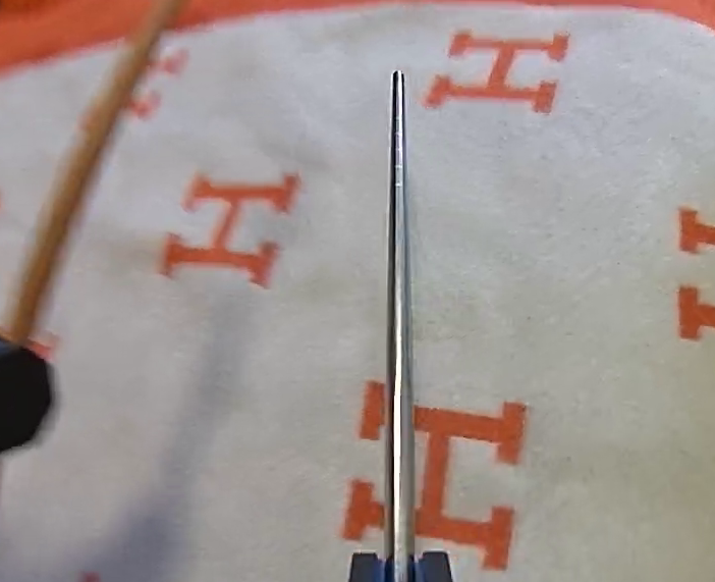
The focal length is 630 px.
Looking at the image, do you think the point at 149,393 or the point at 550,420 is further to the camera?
the point at 149,393

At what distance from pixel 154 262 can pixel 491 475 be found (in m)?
0.14

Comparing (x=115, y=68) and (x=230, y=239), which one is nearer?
(x=230, y=239)

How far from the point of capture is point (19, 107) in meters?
0.30

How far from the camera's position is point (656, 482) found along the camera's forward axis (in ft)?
0.44

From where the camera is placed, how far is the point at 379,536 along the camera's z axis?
0.15 m

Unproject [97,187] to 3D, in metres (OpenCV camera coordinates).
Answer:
(-0.108, -0.047, 0.243)

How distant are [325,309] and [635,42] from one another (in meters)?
0.15

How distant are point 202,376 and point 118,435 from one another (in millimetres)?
34

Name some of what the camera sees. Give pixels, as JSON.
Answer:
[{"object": "metal chopstick", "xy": [400, 318]}]

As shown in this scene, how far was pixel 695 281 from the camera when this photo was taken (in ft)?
0.51

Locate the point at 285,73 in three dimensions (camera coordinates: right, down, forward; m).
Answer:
(-0.029, -0.088, 0.240)

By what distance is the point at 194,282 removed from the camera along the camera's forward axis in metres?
0.20

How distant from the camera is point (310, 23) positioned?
25.3 centimetres

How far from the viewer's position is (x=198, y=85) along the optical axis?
254mm

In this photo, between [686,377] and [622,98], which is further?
[622,98]

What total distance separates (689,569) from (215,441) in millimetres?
133

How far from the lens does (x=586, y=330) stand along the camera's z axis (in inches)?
6.22
